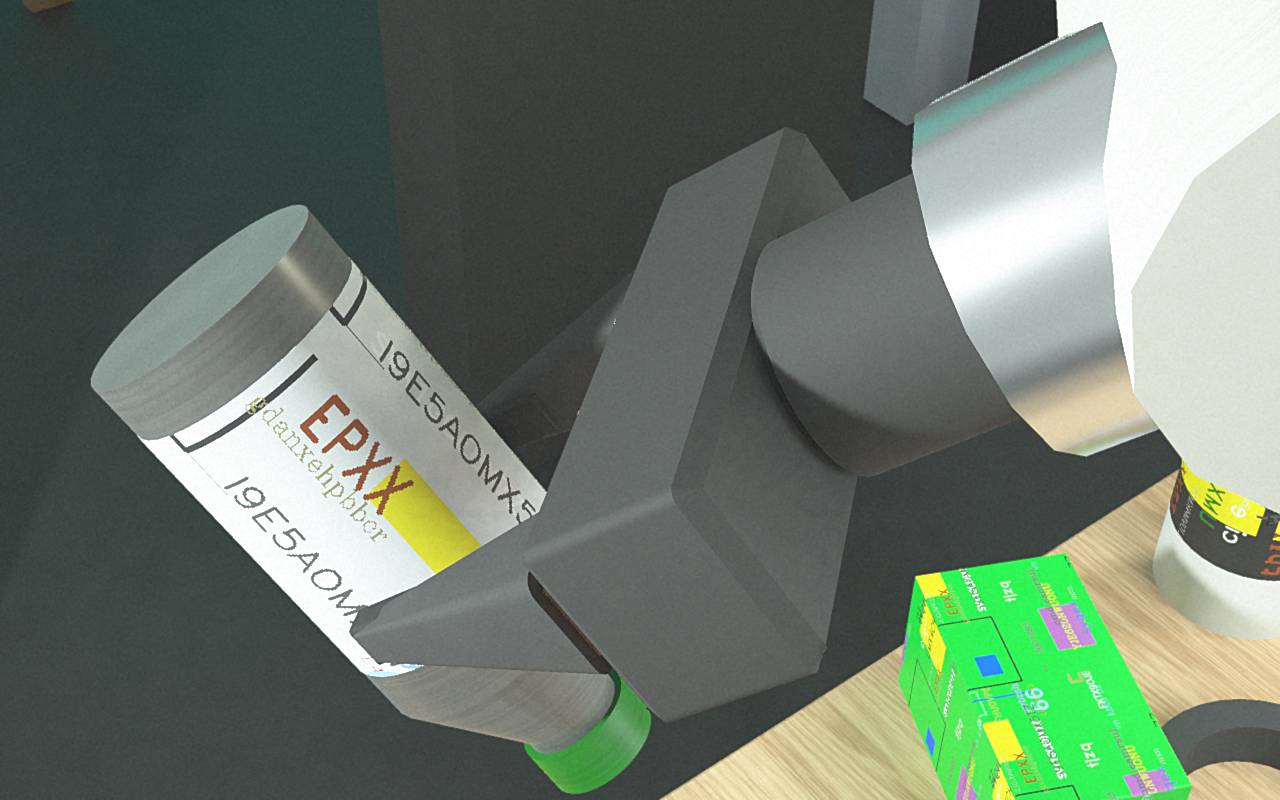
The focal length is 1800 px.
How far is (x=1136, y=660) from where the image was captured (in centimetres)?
82.4

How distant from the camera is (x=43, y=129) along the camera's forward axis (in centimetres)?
277.9

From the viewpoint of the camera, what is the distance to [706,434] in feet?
1.067

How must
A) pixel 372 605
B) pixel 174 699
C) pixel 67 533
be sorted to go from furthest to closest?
pixel 67 533, pixel 174 699, pixel 372 605

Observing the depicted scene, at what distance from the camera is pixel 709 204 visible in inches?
15.99

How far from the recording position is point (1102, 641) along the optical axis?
739 millimetres

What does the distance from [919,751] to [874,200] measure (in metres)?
0.483

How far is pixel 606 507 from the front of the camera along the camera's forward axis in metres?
0.322

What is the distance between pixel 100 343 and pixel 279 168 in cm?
45.0

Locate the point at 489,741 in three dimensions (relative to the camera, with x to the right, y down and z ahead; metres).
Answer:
(-0.160, 0.364, 1.917)

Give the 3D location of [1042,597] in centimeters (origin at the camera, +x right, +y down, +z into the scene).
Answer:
(16.9, 8.3, 75.7)

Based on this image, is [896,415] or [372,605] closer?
[896,415]

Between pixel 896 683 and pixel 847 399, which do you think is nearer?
pixel 847 399

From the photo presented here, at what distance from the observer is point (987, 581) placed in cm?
76.3

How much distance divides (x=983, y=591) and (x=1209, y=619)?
0.467 feet

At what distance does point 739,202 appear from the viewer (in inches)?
15.59

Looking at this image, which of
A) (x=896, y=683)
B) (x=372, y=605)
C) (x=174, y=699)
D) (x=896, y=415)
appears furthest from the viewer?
(x=174, y=699)

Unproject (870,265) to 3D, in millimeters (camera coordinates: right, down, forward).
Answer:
(43, -25, 338)

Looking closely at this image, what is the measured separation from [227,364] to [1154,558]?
0.602 m

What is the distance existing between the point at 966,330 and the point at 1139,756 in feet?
1.410

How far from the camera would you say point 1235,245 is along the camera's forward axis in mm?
270

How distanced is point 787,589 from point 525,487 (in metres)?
0.108
